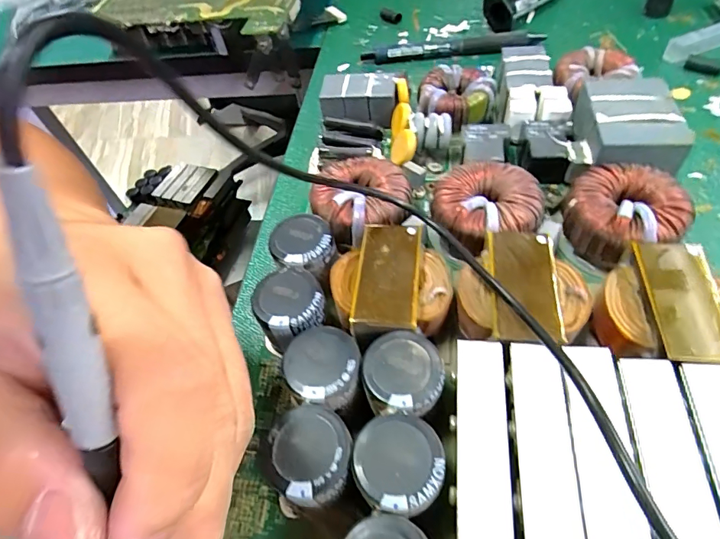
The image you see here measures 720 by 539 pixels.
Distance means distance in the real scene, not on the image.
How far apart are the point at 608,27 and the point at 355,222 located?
11.21 inches

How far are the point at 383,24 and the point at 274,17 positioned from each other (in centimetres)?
9.8

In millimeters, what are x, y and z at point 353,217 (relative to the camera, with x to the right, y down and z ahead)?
(-3, -26, 213)

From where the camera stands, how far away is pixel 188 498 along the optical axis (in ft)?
0.294

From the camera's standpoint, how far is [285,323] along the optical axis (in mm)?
173

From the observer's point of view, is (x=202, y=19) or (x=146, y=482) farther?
(x=202, y=19)

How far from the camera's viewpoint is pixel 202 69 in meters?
0.416

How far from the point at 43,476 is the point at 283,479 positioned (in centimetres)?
6.8

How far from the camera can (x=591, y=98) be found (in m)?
0.233

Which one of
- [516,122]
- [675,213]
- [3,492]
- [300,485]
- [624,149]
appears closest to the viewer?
[3,492]

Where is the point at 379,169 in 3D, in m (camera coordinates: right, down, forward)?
(0.010, -0.052, 0.224)

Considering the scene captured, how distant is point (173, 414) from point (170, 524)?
0.028m

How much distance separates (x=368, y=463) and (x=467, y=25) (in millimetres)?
355

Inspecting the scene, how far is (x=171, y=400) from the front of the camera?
84 mm

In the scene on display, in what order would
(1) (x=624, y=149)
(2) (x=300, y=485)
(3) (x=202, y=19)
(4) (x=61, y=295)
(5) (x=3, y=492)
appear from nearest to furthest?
(4) (x=61, y=295) < (5) (x=3, y=492) < (2) (x=300, y=485) < (1) (x=624, y=149) < (3) (x=202, y=19)

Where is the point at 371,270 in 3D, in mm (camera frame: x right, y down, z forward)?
(5, 0, 183)

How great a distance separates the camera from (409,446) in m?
0.141

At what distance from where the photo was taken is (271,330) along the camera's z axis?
17.7 centimetres

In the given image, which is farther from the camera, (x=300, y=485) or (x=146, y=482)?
(x=300, y=485)

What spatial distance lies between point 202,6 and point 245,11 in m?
0.040

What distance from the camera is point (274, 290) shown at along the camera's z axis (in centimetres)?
18.2

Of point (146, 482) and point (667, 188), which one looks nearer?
point (146, 482)

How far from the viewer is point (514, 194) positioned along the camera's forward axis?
0.678ft
